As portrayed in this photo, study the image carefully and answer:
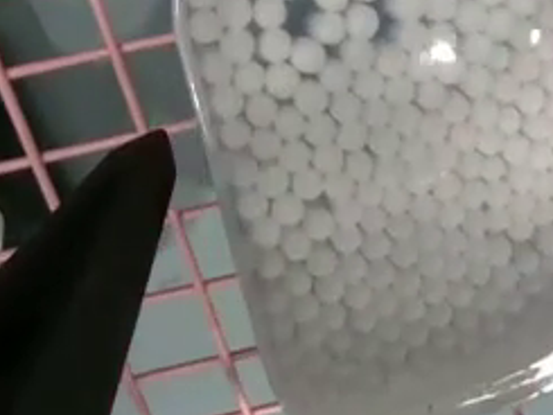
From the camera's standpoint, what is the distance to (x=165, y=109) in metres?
0.823

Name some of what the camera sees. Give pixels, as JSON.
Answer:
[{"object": "swab box", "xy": [400, 136]}]

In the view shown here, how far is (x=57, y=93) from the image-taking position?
839 mm

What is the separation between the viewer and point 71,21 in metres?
0.810

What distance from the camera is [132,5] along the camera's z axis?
2.605ft
